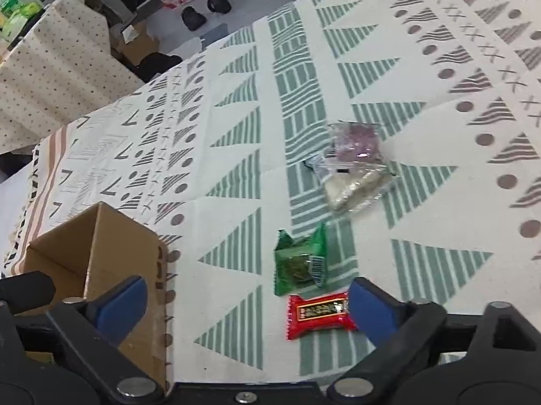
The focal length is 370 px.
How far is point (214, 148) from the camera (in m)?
0.46
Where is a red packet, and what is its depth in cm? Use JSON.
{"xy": [322, 313], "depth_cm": 25.0}
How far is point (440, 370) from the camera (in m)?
0.06
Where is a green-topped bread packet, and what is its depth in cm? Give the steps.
Pixel: (300, 262)
Endpoints: (274, 259), (326, 259)
Size in pixels = 326 - 274 = 52 px
Real size ≈ 4.0 cm
Distance = focal length · real size / size in pixels = 370 · 4.0 / 52 = 28.5 cm
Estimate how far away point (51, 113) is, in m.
0.90
